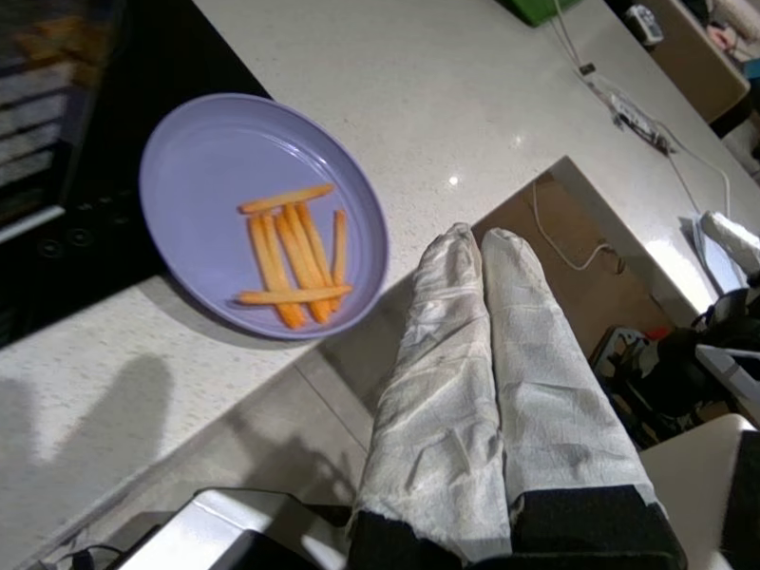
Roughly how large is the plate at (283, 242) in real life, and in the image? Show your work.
True size ≈ 19.2 cm
Endpoints: (172, 112), (353, 324)
Size in the image = √((353 − 172)² + (324 − 112)²) = 279 px
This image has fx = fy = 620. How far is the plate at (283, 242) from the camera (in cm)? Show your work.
Distance = focal length × true size / size in the image = 620 × 19.2 / 279 = 42.7 cm
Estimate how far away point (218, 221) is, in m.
0.431
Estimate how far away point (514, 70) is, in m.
0.859
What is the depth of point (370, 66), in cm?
66.7
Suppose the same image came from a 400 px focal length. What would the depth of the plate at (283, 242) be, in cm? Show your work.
Distance = focal length × true size / size in the image = 400 × 19.2 / 279 = 27.5 cm
